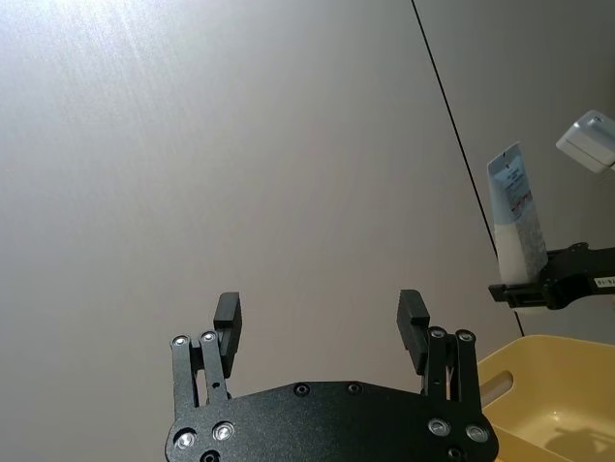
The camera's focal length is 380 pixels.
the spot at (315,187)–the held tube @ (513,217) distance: 8.8 inches
